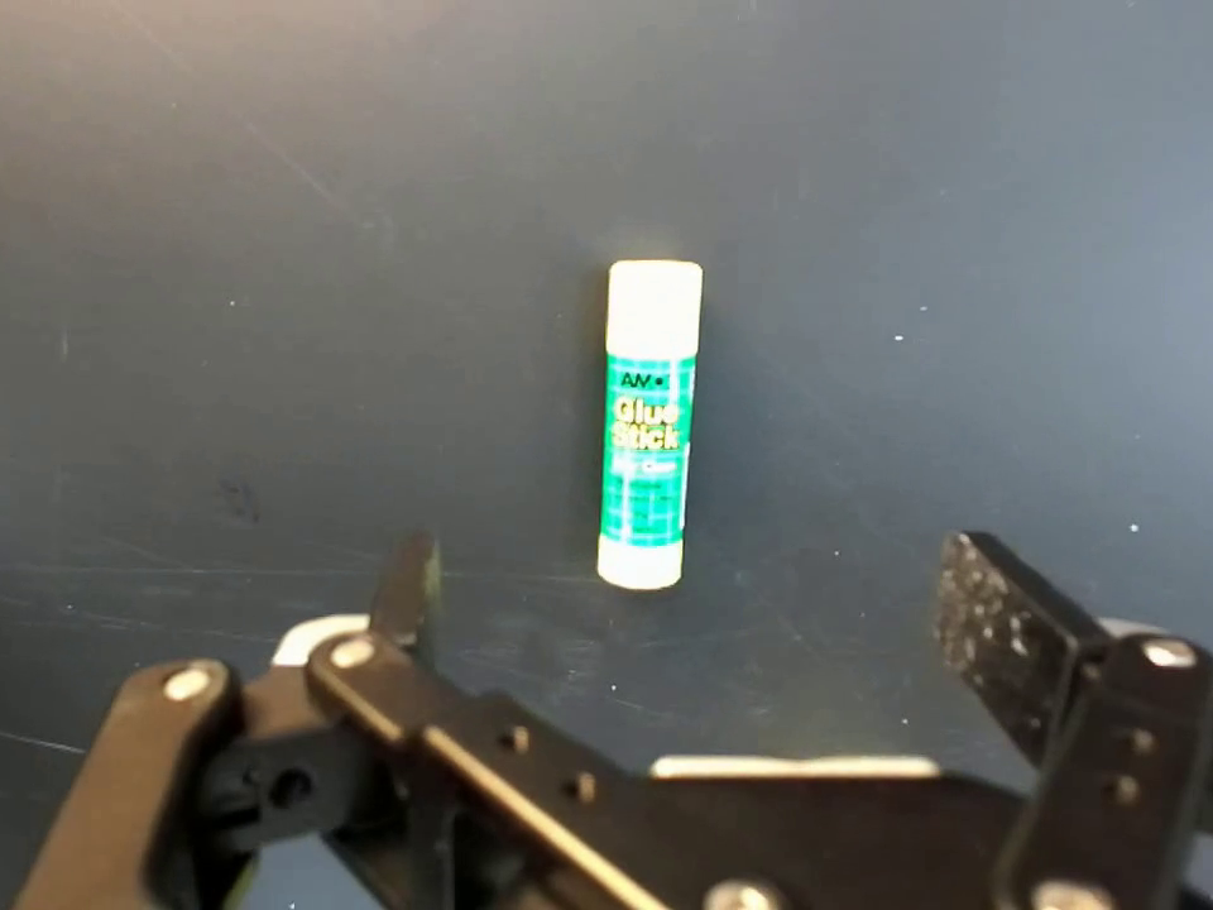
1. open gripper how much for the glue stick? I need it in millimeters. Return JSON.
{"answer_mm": 28}
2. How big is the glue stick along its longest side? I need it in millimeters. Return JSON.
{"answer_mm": 115}
